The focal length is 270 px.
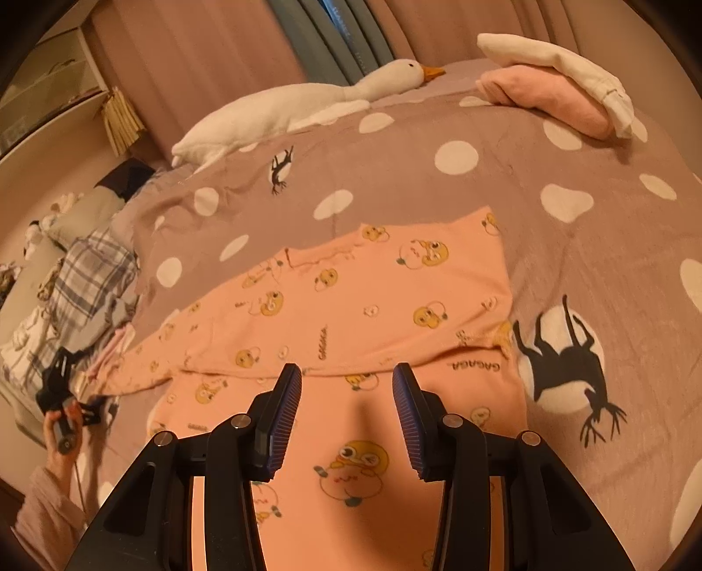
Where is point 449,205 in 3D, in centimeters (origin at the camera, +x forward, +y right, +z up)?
(28.3, 11.3, 11.0)

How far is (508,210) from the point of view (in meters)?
0.24

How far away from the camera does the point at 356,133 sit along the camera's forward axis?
41.4 cm

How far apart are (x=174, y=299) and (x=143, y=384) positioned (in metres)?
0.19

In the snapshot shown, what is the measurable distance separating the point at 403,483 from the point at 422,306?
0.431 ft

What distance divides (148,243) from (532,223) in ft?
2.59

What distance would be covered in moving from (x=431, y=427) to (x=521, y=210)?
0.25m

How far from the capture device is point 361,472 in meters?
0.14

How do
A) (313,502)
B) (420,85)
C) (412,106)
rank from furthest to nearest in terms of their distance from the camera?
(420,85), (412,106), (313,502)

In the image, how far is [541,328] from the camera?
0.15m

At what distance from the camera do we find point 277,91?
1.765ft

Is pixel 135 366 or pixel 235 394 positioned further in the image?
pixel 135 366

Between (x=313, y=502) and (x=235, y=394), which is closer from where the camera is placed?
(x=313, y=502)

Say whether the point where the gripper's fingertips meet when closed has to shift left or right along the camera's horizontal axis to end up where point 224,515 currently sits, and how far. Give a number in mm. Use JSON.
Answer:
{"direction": "left", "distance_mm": 29}

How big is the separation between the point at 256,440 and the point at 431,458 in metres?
0.05

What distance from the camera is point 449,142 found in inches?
13.38

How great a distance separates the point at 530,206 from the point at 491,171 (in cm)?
9.5

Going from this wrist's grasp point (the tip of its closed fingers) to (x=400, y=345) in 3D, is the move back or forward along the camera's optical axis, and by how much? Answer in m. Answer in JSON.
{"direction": "forward", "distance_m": 0.061}

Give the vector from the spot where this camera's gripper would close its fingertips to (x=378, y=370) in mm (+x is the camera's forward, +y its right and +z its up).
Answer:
(55, 18, -11)

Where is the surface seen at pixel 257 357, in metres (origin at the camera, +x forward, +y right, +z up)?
(0.246, -0.089, -0.054)

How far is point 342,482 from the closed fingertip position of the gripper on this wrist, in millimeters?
76

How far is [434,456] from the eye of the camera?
68 millimetres

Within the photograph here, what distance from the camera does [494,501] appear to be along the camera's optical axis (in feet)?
0.32

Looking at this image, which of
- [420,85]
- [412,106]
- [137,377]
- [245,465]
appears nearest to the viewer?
[245,465]

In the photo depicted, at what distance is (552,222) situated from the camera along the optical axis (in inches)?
7.86

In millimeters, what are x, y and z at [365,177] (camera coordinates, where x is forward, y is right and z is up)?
(389, 24, 192)

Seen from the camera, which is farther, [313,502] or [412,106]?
[412,106]
